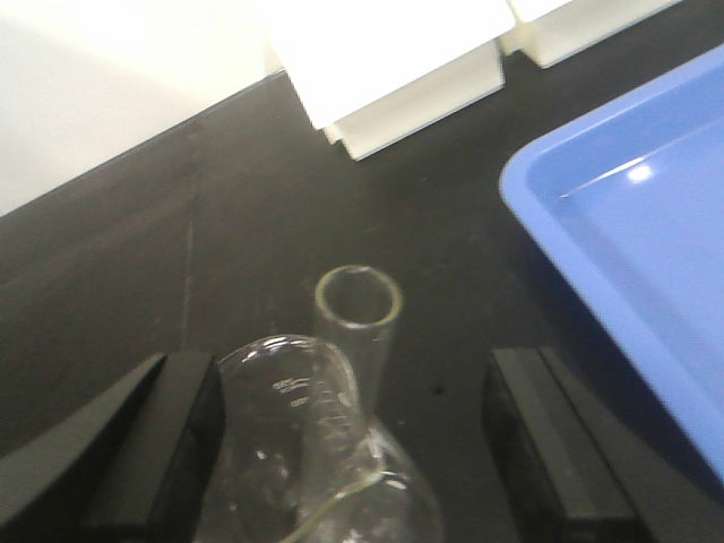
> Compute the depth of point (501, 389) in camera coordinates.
Depth: 100 mm.
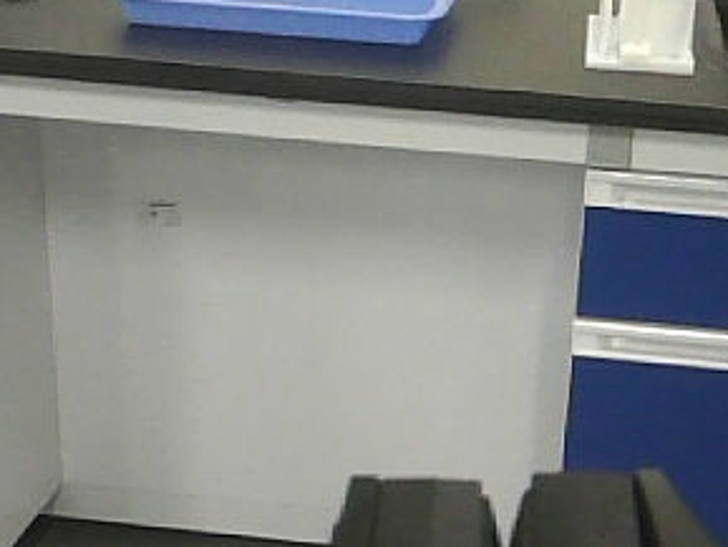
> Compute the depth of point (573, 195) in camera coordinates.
Depth: 1444 mm.
